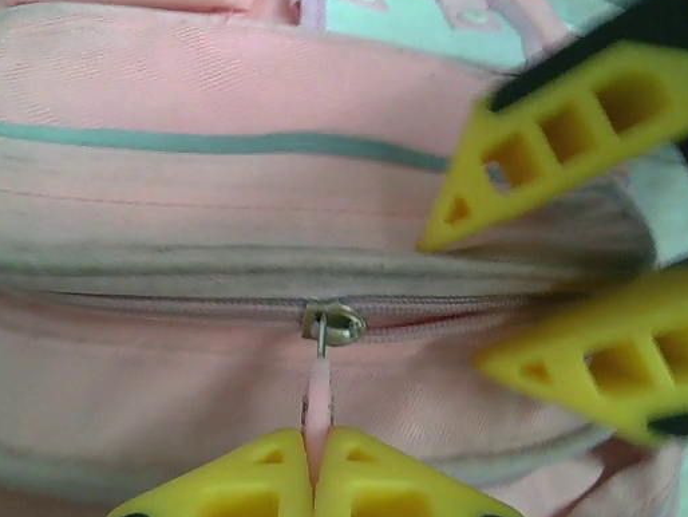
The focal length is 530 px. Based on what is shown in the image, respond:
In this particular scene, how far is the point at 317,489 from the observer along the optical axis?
7.0 centimetres

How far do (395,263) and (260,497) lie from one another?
61 millimetres

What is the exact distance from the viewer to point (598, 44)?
103mm

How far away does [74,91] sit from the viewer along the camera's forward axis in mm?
147

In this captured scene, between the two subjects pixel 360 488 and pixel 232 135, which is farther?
pixel 232 135

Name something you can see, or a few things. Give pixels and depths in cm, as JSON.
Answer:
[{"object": "metal slider", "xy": [333, 323], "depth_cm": 11.0}]

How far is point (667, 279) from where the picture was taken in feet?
0.408

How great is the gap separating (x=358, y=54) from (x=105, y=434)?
0.145m

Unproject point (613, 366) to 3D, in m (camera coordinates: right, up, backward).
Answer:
(0.059, -0.024, -0.118)

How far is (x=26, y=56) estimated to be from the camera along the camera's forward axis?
150 millimetres

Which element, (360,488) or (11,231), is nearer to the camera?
(360,488)

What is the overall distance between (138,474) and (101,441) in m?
0.012

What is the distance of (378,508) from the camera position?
7.3 centimetres

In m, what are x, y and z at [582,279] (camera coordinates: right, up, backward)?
(0.059, -0.005, -0.135)

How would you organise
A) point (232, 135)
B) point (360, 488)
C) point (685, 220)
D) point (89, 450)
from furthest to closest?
point (685, 220) > point (232, 135) > point (89, 450) > point (360, 488)

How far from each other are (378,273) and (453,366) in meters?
0.035

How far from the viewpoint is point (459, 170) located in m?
0.118

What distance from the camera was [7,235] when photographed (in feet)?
0.373
